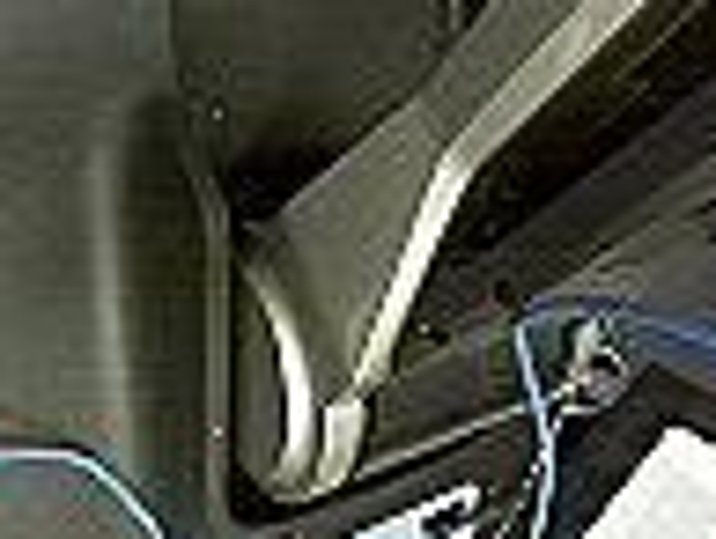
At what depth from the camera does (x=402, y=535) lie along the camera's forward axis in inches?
16.86

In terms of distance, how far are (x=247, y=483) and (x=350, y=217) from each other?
186 mm

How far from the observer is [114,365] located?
0.941 feet

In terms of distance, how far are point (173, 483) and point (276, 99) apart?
0.627 ft

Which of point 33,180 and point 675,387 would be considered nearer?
point 33,180

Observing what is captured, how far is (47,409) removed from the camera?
27.6 cm

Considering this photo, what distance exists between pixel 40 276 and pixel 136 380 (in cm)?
5.9

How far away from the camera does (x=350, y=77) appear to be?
35.7 centimetres

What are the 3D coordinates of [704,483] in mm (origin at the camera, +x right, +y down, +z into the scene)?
(474, 292, 875)

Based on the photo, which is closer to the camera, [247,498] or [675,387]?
[247,498]

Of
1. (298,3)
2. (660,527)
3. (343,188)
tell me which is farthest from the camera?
(660,527)

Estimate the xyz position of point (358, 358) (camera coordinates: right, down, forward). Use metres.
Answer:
(0.000, 0.032, 0.235)

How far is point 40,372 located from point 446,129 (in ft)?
0.628

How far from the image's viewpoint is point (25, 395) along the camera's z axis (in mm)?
270

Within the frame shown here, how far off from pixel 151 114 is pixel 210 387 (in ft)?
0.372

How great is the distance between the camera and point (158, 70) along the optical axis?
0.897 ft

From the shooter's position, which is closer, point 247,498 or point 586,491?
point 247,498

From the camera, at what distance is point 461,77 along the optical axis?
195 mm

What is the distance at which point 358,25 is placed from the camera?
1.159 ft

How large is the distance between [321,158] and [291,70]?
0.047 meters

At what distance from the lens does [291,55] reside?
334mm

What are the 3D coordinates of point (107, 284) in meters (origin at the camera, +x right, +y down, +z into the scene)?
(-0.104, 0.006, 0.278)

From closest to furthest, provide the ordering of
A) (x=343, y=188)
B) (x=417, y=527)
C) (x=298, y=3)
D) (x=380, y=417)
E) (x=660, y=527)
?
(x=343, y=188) < (x=380, y=417) < (x=298, y=3) < (x=417, y=527) < (x=660, y=527)
